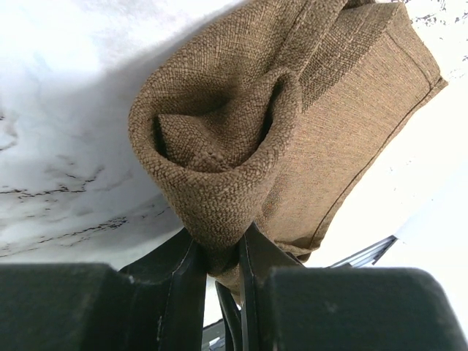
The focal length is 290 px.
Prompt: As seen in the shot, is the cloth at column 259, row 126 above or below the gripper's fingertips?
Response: above

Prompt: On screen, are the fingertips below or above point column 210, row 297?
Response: above

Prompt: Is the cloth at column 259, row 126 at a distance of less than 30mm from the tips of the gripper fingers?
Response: no

